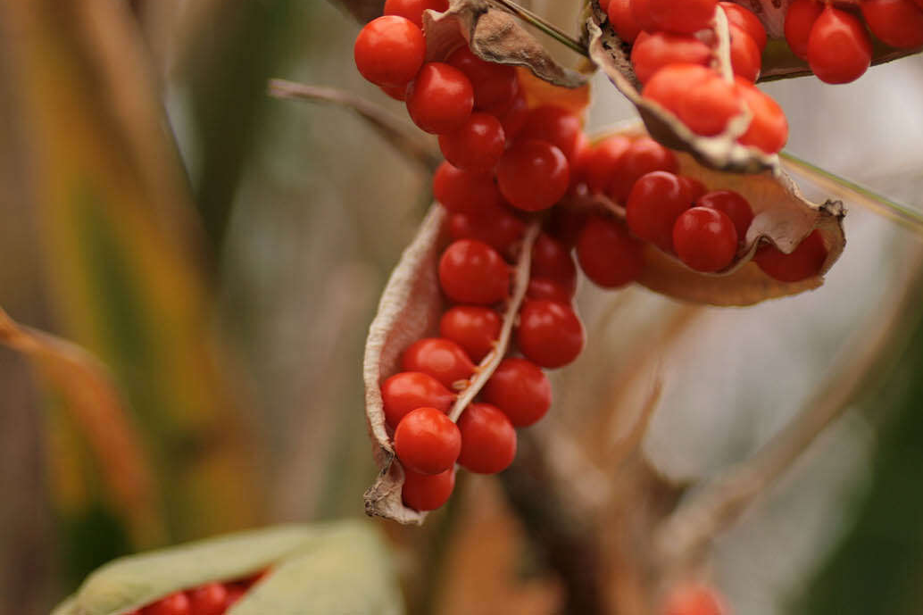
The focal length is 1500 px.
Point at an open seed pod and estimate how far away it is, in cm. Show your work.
Position in the image: (409, 326)
Edges: (372, 515), (444, 212)
Size in pixels = √((444 - 372)² + (515 - 212)²) = 311 px
Real size ≈ 3.9 cm
Depth = focal length × real size / size in pixels = 1500 × 3.9 / 311 = 18.8 cm
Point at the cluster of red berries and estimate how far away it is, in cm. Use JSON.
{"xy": [478, 248], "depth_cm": 18.9}
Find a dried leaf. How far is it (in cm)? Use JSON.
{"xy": [100, 148], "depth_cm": 26.9}
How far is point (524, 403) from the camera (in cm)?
18.2
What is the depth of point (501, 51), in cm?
17.3
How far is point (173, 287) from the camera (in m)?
0.272
